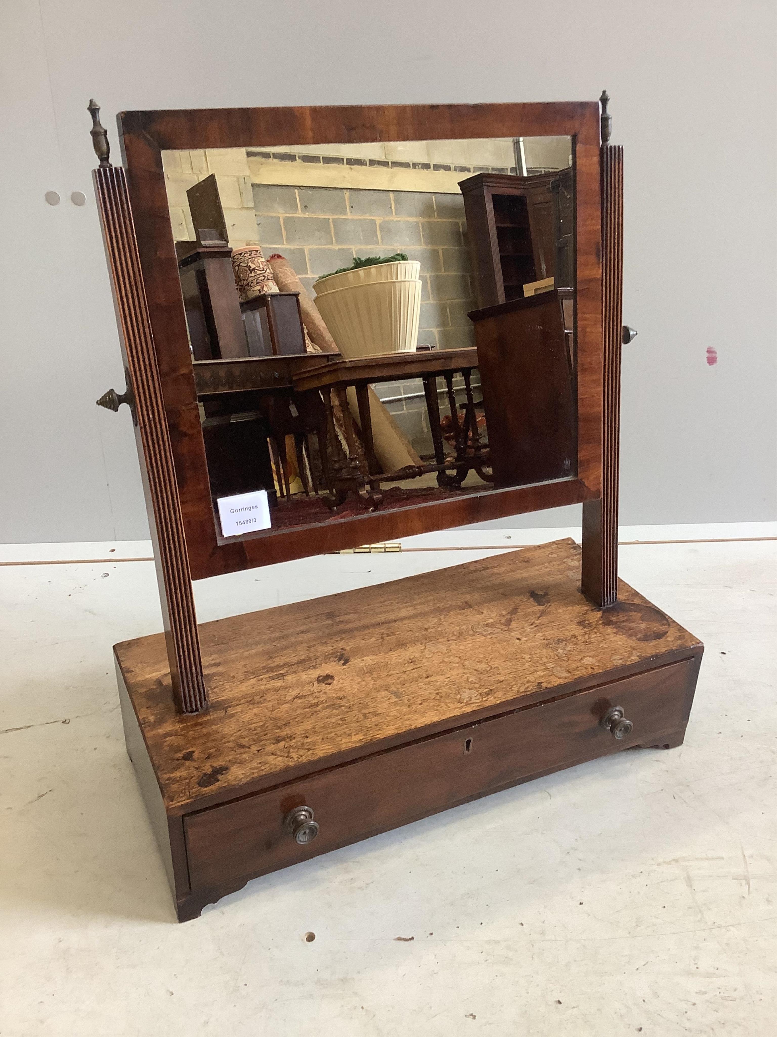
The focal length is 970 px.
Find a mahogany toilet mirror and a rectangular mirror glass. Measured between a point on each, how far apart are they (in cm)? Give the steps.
Mahogany toilet mirror: at (363, 423), depth ≈ 81.2 cm
Rectangular mirror glass: at (377, 324), depth ≈ 80.6 cm
Offset in the image plane ≈ 8.3 cm
Depth offset = 81.2 - 80.6 = 0.6 cm
Straight-line distance = sqrt(offset in the image plane^2 + depth offset^2) = sqrt(8.3^2 + 0.6^2) = 8.3 cm
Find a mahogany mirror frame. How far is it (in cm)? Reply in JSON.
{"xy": [176, 372], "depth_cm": 73.0}
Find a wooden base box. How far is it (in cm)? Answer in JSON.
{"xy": [393, 710], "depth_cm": 78.7}
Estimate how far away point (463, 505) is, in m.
0.852
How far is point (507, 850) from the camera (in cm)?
80.4
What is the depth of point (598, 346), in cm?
85.9
